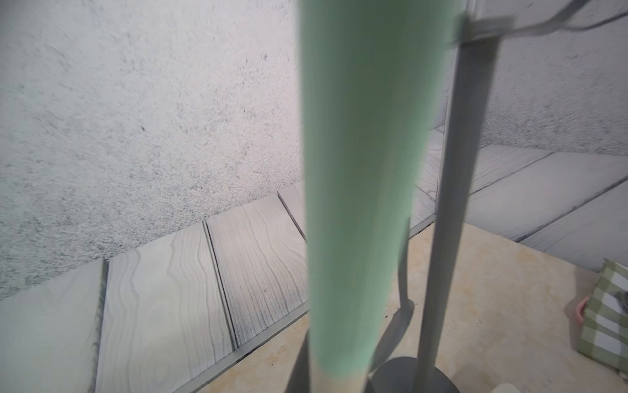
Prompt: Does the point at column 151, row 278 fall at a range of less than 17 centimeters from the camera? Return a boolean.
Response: false

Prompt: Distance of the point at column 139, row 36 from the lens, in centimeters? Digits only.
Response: 23.3

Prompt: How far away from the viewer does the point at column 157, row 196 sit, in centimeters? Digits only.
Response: 28.2

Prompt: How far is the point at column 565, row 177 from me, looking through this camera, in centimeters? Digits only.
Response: 46.1

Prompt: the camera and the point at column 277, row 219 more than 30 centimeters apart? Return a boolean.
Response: true

